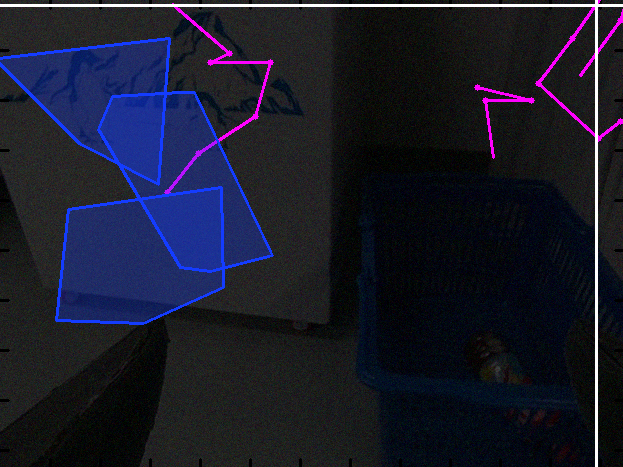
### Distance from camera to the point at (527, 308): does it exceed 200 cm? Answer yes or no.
No

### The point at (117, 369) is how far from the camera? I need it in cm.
8.3

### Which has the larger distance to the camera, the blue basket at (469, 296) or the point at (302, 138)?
blue basket at (469, 296)

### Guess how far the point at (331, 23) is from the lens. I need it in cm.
56.4

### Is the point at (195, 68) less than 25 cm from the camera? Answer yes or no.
No

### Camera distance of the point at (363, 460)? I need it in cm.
68.3

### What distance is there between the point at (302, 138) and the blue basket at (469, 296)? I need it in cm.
46.4

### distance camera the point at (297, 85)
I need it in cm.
60.8

